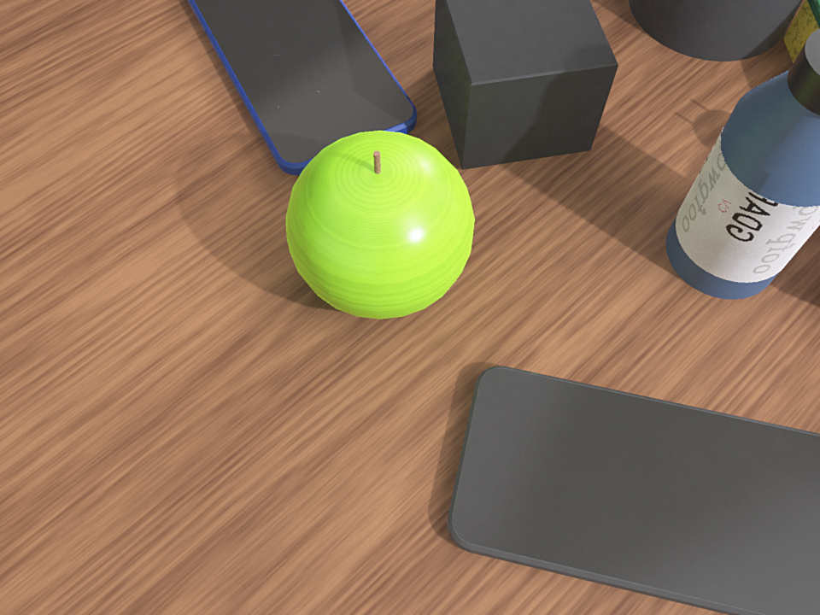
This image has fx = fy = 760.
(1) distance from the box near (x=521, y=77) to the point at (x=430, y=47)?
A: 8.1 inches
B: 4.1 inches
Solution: B: 4.1 inches
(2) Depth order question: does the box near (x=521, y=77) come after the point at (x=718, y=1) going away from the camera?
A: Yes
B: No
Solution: B: No
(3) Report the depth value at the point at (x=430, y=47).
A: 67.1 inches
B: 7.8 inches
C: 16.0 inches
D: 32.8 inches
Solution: C: 16.0 inches
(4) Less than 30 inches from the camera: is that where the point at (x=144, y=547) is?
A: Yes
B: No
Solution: A: Yes
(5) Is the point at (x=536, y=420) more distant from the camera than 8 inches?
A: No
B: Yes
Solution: B: Yes
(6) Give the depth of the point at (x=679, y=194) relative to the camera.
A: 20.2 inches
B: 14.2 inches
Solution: B: 14.2 inches
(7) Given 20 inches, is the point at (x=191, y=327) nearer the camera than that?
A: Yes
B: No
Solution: A: Yes
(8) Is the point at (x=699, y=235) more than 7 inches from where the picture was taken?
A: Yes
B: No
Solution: A: Yes
